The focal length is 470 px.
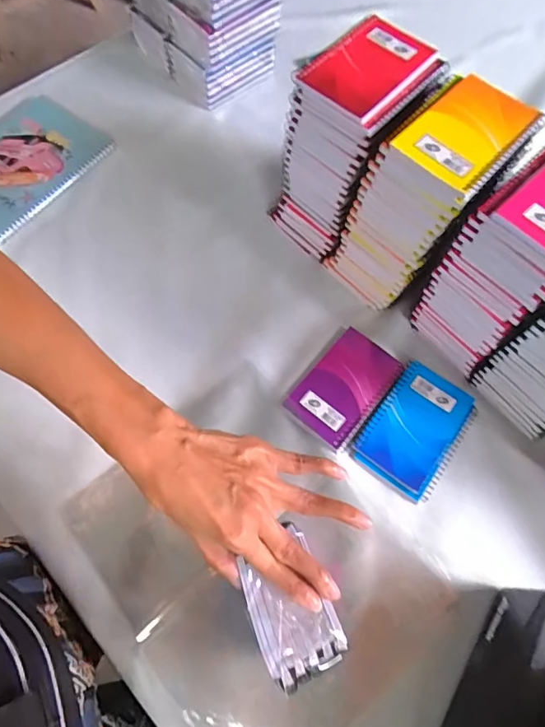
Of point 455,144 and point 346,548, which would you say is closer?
point 455,144

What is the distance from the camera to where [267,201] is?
0.651 metres

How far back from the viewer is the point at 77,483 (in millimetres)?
491

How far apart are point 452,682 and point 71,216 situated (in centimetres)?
68.9

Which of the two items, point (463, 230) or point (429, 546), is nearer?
point (463, 230)

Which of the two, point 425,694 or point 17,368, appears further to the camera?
point 425,694

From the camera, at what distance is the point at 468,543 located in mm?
483

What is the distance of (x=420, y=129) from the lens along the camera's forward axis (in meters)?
0.412

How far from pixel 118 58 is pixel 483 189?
674 mm

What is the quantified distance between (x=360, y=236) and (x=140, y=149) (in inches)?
14.68

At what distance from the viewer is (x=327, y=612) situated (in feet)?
1.078

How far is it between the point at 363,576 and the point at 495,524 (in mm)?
157

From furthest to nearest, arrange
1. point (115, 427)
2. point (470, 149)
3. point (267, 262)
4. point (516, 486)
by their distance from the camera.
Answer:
point (267, 262) > point (516, 486) > point (470, 149) > point (115, 427)

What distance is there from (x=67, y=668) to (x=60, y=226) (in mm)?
514

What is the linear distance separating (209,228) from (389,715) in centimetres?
58.2

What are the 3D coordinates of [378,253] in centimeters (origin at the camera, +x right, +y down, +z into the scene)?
(11.7, -12.1, 51.6)

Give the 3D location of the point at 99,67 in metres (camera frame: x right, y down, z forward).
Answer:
(-0.285, -0.487, 0.768)

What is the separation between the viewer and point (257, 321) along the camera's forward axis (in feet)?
1.896

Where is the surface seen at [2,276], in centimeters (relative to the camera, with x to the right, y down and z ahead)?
(-18.2, -5.9, 31.7)

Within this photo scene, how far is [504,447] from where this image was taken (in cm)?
52.3

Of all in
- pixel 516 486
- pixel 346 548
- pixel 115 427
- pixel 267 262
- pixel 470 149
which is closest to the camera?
pixel 115 427

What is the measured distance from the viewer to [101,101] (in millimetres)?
749

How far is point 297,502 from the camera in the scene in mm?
333
